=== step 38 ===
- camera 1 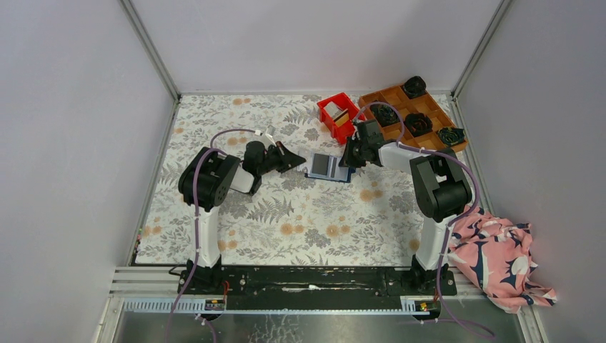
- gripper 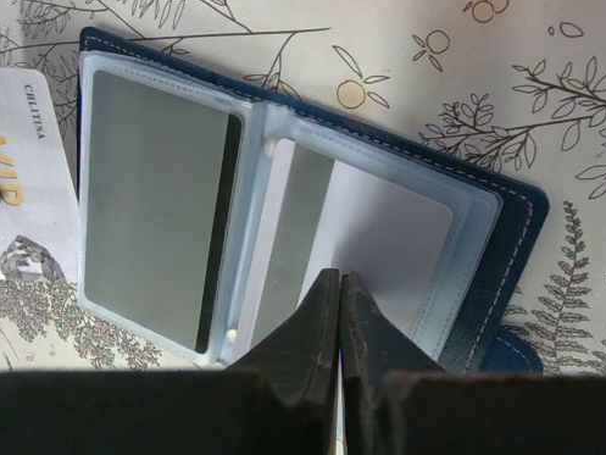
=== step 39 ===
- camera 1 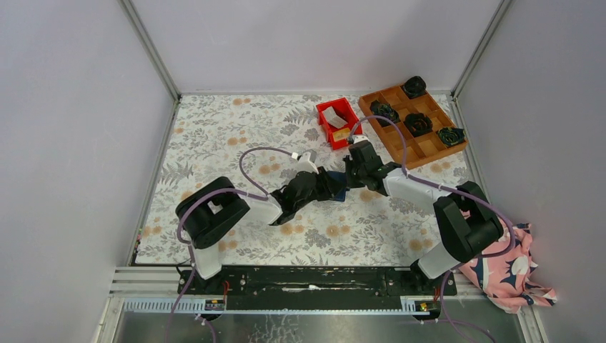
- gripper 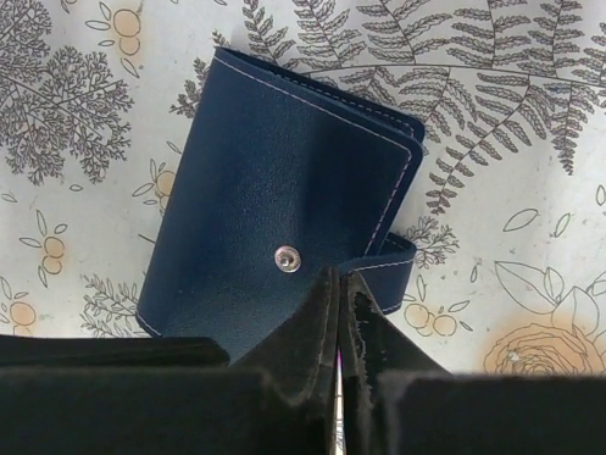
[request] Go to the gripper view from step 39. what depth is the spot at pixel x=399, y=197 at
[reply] 15.7 centimeters
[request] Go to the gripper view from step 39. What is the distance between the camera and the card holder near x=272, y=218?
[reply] 16.9 centimeters
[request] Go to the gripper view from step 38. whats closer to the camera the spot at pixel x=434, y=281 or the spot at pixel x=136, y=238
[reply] The spot at pixel x=434, y=281
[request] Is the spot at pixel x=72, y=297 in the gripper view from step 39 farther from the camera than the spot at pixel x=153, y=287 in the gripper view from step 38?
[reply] Yep
